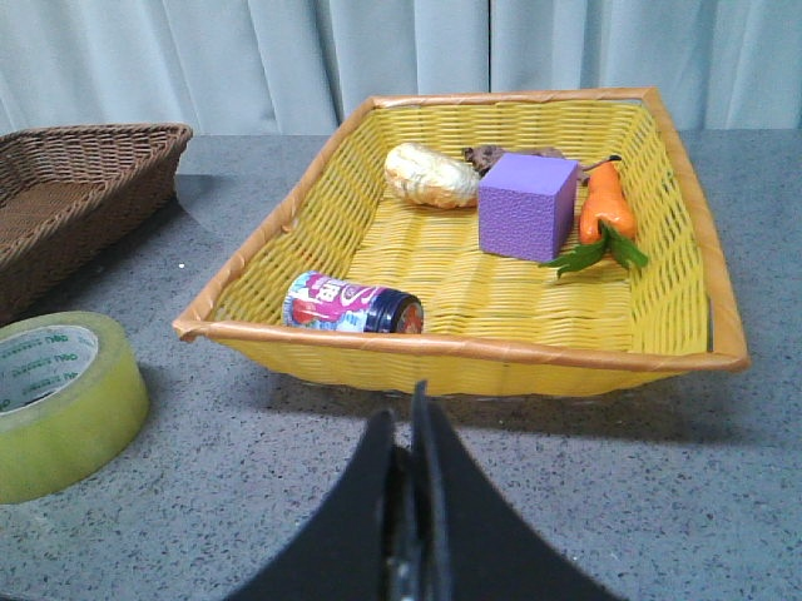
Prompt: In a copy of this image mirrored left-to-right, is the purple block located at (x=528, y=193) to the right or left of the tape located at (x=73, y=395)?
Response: left

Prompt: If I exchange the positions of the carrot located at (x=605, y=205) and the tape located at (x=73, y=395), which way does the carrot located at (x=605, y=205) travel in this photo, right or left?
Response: left

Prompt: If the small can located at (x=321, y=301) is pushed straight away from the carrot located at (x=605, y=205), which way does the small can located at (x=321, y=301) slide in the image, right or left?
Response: left

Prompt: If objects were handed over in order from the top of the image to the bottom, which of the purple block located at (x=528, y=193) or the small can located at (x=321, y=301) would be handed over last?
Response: the small can

